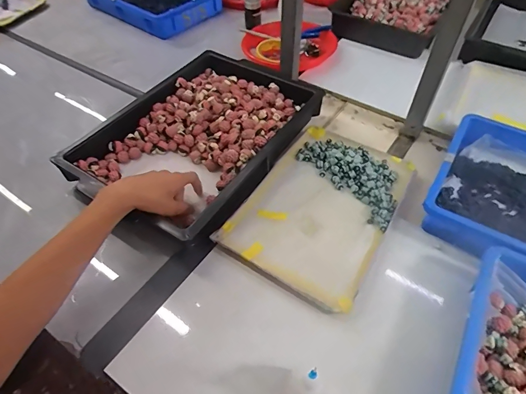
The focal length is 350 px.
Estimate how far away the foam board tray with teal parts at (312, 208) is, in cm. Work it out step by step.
Edge pixels: (360, 143), (290, 289)
Physical size ≈ 25.0 cm
Size in the image = √((360 − 290)² + (289 − 143)²) = 162 px
Distance = focal length × physical size ÷ size in the image = 350 × 25.0 ÷ 162 = 54.0 cm
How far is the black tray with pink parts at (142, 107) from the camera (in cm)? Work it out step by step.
Edge pixels: (51, 162), (323, 93)
Physical size ≈ 48.3 cm
Size in the image = √((323 − 51)² + (162 − 93)²) = 281 px
Distance = focal length × physical size ÷ size in the image = 350 × 48.3 ÷ 281 = 60.2 cm
